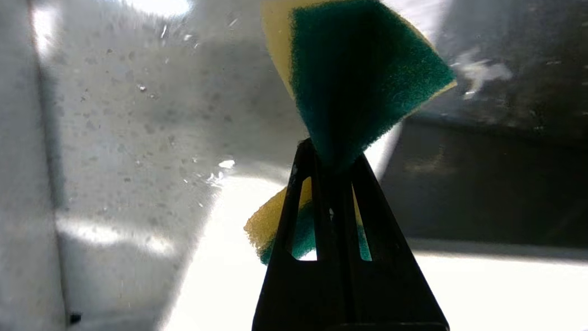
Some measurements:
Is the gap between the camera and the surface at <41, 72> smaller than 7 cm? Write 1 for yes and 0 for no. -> 0
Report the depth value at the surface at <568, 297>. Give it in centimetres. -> About 28.9 cm from the camera.
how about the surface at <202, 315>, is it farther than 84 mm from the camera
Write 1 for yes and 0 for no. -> 1
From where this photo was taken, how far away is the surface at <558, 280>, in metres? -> 0.273 m or so.
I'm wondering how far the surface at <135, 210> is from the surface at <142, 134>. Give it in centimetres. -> It's about 3.8 cm.
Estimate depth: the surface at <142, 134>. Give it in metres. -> Roughly 0.143 m.
